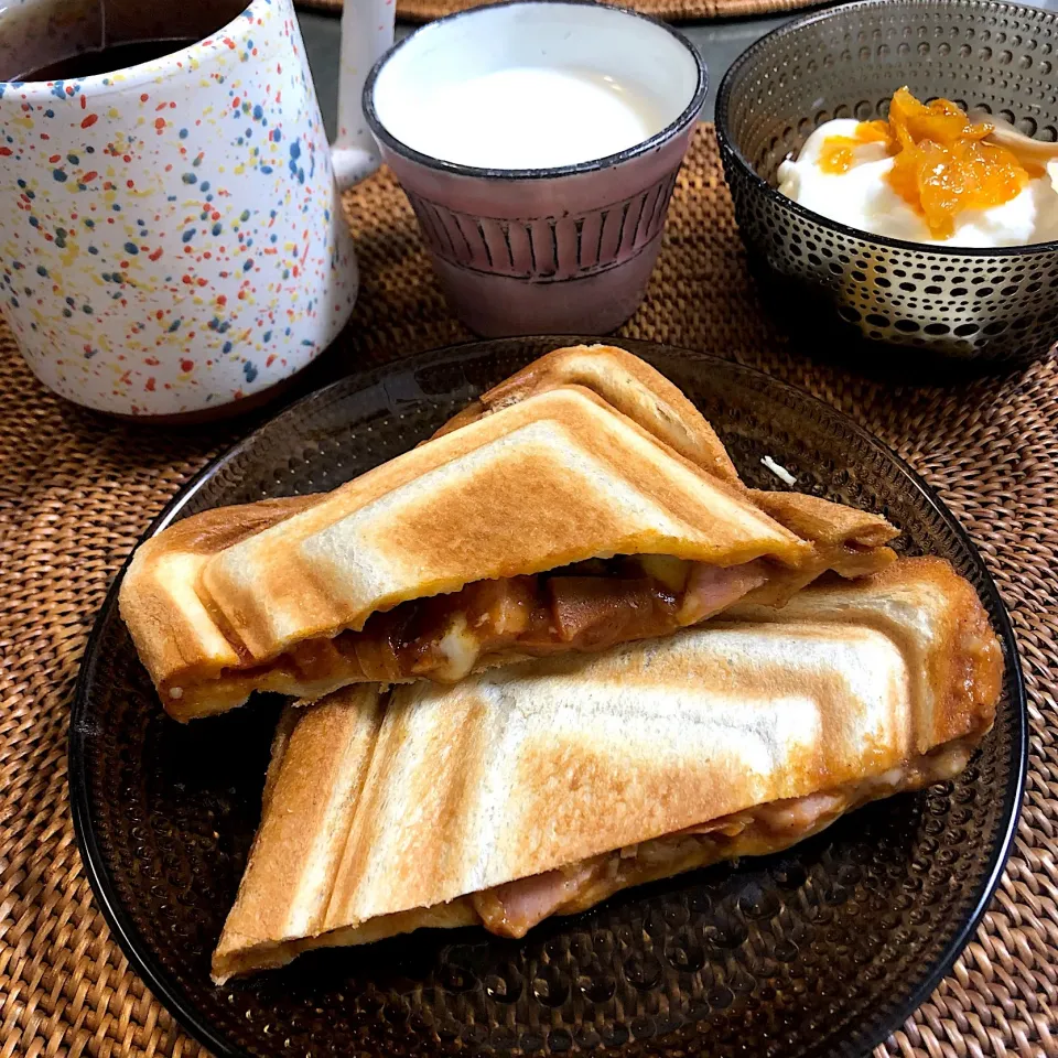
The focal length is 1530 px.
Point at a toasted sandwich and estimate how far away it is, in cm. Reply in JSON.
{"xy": [610, 768], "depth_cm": 29.9}
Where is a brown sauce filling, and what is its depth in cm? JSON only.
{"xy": [525, 617], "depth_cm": 30.8}
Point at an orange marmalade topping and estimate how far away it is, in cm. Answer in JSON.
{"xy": [936, 161], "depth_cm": 38.6}
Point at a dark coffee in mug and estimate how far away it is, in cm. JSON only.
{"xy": [105, 60], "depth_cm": 35.8}
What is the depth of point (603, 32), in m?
0.409
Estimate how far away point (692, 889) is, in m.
0.303
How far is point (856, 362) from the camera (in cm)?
40.4
